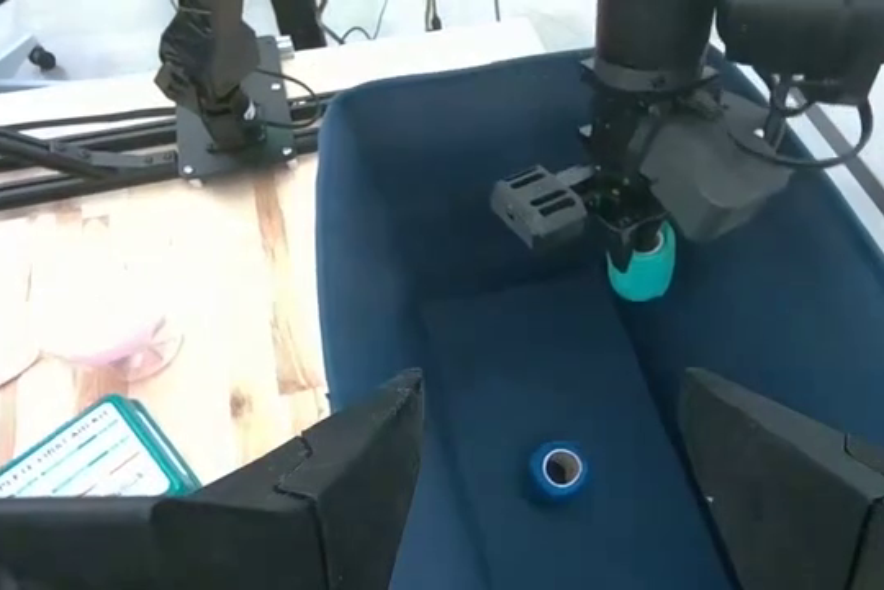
distance from fingertips to the blue roll at (559,469) (centimetres)? Digits only.
34.9
